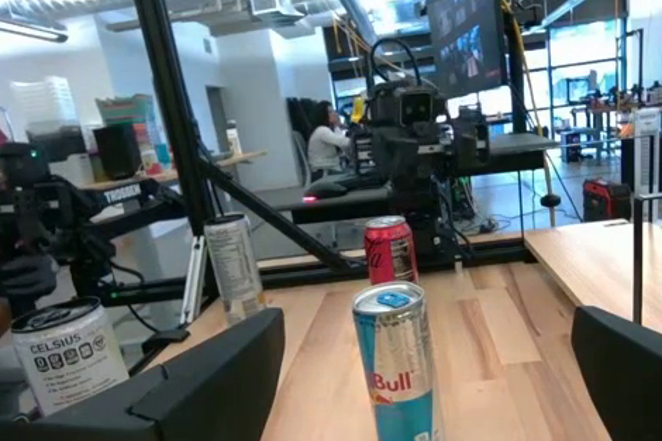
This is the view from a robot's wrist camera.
> Should you shift left or right to be lined up with the white can near (64, 336)? Use a full sentence.
Relative to the gripper, the white can near (64, 336) is on the left.
> How far in the gripper's pointing direction does the white can near (64, 336) lie beyond the fingertips? Use centimetres. Use a full sentence.
To be level with the white can near (64, 336), the gripper must still advance 16.7 cm.
